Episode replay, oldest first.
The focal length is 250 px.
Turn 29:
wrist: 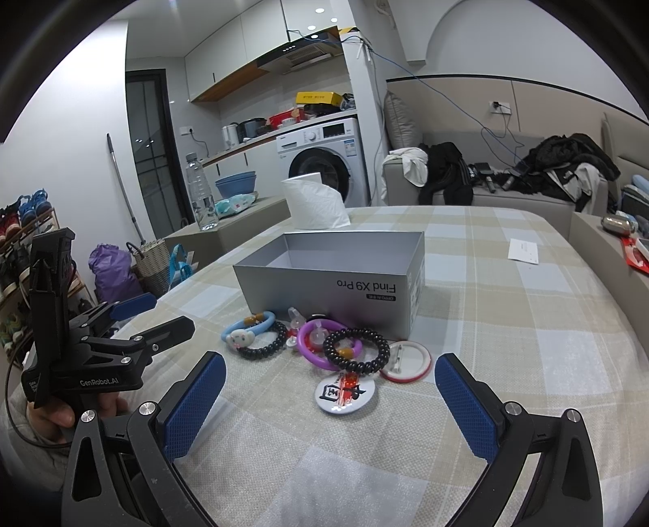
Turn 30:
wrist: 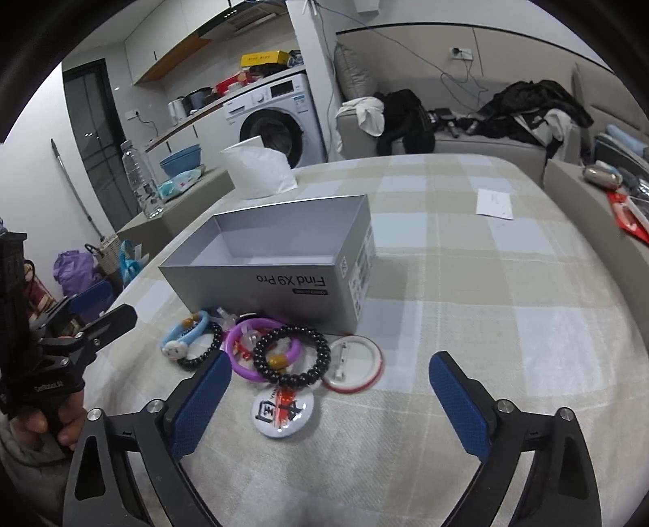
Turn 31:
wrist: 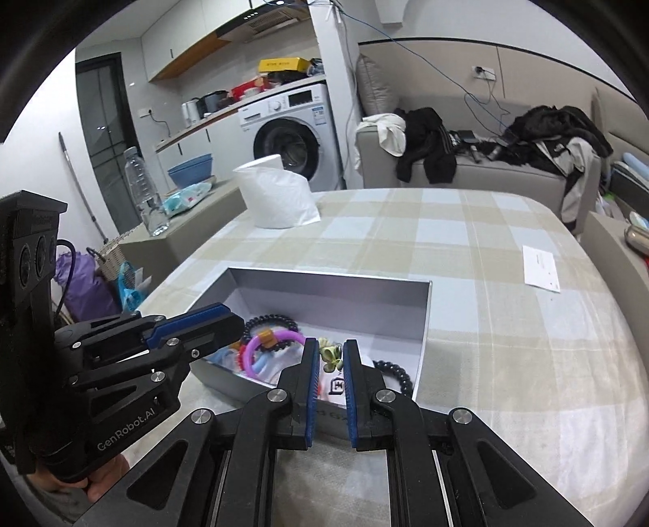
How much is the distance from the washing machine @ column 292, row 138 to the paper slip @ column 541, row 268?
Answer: ~146.3 cm
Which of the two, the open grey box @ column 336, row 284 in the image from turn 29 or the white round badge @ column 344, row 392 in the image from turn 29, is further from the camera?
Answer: The open grey box is more distant.
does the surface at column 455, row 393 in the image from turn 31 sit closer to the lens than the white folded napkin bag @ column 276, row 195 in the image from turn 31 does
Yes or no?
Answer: Yes.
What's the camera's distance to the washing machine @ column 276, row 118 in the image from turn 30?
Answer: It's roughly 123.4 cm from the lens.
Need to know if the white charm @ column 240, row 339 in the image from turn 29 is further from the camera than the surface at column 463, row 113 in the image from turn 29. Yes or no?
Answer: No.
